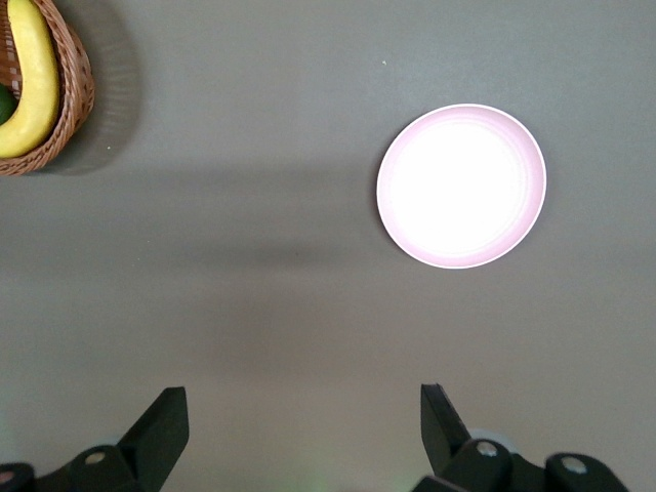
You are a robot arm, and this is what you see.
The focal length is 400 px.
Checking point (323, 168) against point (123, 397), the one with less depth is point (323, 168).
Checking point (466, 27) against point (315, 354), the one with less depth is point (466, 27).
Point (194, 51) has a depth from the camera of 480mm.
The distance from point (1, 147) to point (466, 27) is 555mm.
